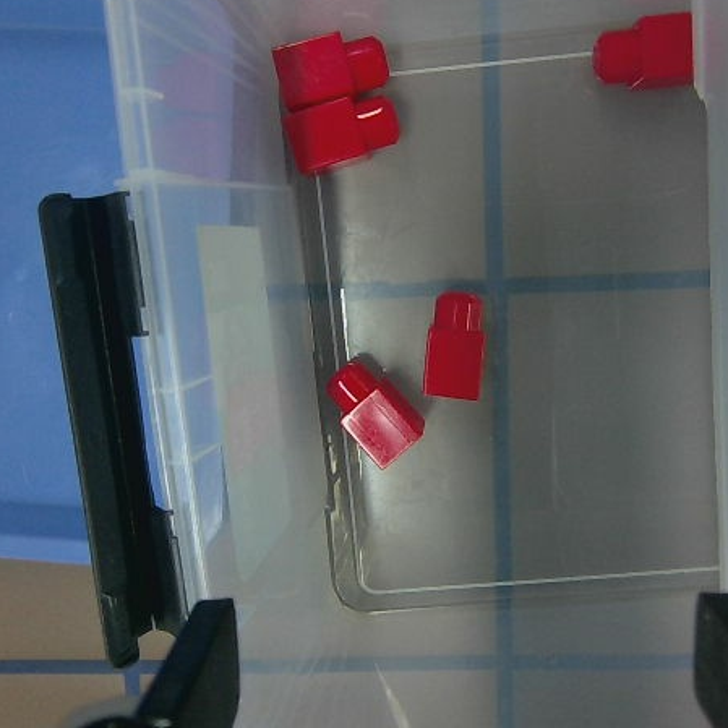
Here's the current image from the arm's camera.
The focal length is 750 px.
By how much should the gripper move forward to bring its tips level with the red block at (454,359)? 24.8 cm
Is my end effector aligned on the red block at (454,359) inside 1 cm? no
